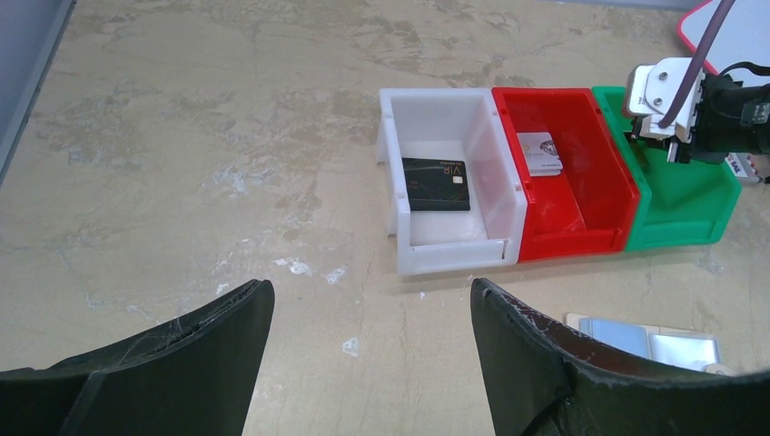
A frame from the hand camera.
- State the position of the black card relative to the fingertips of the gripper as x, y, z values in millimeters, with the camera axes being x right, y forward, z up.
= 60, 292, 75
